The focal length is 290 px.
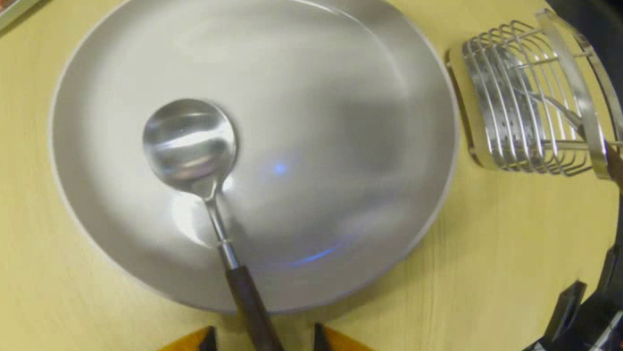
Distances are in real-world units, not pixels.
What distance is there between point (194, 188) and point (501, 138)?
0.183 meters

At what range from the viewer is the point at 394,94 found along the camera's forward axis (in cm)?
16.5

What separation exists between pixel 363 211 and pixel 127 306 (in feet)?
0.536

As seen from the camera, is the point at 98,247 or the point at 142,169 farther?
the point at 142,169

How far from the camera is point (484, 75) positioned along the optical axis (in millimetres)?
156

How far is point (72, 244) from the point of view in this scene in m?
0.136

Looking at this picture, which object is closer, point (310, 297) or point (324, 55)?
point (310, 297)

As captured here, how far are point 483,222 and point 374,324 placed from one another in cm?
12.0

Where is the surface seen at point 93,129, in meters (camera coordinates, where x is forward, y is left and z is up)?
(0.123, 0.113, 0.034)

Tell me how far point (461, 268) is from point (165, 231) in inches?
8.00

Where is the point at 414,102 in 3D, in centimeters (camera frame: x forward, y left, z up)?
(16.2, -6.1, 5.1)

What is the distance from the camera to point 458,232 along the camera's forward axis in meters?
0.189

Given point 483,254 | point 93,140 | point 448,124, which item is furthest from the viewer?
point 483,254

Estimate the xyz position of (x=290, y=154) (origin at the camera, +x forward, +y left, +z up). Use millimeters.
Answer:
(156, 11, 13)

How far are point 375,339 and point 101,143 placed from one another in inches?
9.03

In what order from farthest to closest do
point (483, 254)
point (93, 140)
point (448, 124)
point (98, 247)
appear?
point (483, 254) > point (448, 124) > point (93, 140) > point (98, 247)

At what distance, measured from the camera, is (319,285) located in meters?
0.132

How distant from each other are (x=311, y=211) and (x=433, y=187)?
6.7 cm

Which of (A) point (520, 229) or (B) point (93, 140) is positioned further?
(A) point (520, 229)

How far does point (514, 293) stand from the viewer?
206 millimetres

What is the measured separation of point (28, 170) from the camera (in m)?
0.130

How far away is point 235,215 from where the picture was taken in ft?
0.485

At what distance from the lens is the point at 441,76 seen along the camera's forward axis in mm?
149
